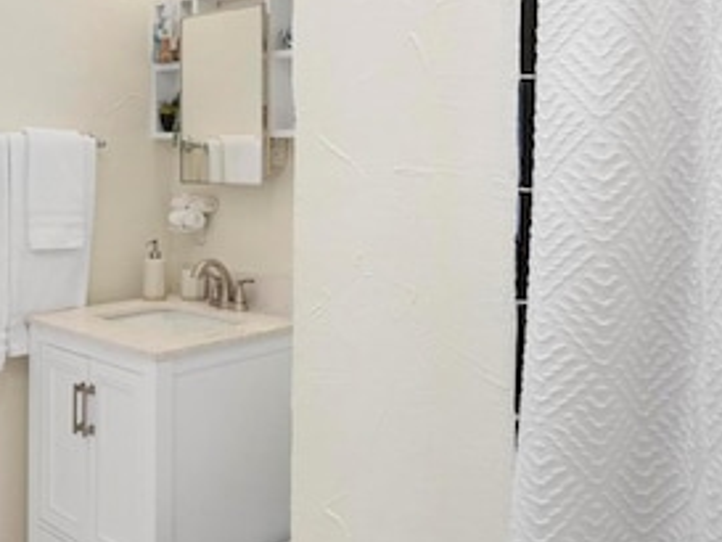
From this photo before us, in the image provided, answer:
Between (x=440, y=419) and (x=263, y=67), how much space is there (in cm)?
168

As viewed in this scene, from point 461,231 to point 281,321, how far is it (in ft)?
5.14

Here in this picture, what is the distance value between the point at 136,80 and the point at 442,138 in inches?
78.9

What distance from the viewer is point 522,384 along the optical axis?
0.65 m

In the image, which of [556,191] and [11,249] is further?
[11,249]

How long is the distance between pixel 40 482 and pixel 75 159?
89 cm

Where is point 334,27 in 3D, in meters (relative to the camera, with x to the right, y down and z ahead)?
(-0.03, -0.25, 0.78)

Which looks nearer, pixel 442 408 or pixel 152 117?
pixel 442 408

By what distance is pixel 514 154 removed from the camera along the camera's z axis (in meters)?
0.67

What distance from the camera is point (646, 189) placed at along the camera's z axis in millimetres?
552

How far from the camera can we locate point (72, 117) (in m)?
2.32

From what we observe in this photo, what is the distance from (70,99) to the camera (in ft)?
7.58

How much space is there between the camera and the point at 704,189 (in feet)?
1.79

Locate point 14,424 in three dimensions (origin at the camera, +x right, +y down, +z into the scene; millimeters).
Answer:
(-986, 428, 2280)

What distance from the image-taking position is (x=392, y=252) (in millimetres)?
758

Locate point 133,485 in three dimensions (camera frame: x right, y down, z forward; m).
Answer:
(-0.53, 0.49, 1.90)

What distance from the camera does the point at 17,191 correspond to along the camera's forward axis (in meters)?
2.14

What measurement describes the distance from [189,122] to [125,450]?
3.28 feet

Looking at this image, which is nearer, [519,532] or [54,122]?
[519,532]

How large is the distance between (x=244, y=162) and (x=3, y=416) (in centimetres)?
98

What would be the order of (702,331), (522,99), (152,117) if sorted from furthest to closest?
(152,117) → (522,99) → (702,331)

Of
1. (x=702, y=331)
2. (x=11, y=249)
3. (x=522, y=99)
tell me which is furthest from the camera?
(x=11, y=249)

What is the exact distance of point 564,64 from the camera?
56 cm
